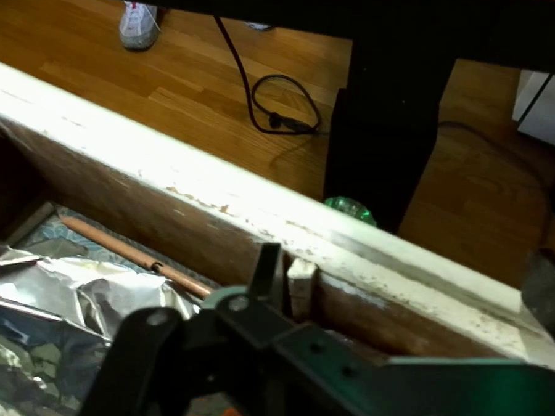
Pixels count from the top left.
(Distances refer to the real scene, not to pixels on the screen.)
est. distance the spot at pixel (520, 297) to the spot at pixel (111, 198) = 20.7 centimetres
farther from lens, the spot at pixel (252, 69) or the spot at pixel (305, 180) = the spot at pixel (252, 69)
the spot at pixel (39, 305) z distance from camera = 24.2 centimetres
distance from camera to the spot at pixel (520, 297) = 15.8 centimetres
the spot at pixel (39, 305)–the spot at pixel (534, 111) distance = 121.2 centimetres
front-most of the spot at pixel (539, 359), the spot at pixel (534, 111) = the spot at pixel (539, 359)
